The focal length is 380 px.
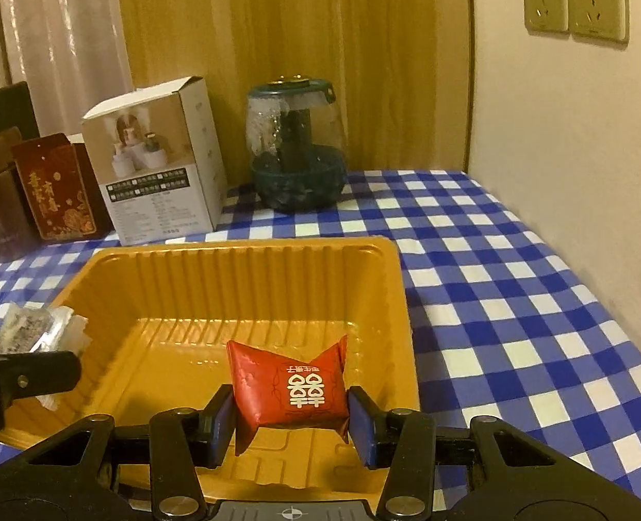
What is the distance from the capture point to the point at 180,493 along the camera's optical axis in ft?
0.18

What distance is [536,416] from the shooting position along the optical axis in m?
0.22

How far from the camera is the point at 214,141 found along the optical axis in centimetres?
51.2

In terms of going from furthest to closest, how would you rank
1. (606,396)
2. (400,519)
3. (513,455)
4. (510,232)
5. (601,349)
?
(510,232)
(601,349)
(606,396)
(513,455)
(400,519)

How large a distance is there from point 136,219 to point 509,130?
1.655 feet

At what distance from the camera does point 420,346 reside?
0.29m

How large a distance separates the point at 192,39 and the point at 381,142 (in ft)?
1.05

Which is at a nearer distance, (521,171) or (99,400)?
(99,400)

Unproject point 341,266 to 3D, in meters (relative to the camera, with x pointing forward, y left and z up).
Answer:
(0.299, -0.016, -0.004)

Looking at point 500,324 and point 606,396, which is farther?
point 500,324

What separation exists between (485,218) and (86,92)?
55.43 inches

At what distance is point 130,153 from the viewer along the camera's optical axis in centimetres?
39.9

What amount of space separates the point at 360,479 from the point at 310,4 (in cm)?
54.5

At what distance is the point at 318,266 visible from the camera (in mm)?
301

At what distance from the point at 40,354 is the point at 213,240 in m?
0.33

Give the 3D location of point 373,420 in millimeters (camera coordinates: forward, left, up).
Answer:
(96, -15, -42)

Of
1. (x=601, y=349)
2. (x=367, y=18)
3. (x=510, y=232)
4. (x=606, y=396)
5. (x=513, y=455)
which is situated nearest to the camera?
(x=513, y=455)

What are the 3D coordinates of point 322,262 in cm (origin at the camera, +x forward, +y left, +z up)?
(30.0, -0.1, -0.1)

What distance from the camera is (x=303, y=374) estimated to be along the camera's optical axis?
131 mm

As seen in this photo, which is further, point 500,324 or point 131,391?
point 500,324

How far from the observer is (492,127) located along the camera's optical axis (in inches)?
20.04

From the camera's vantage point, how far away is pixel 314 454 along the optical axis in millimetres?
216

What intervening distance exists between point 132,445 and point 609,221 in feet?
1.33
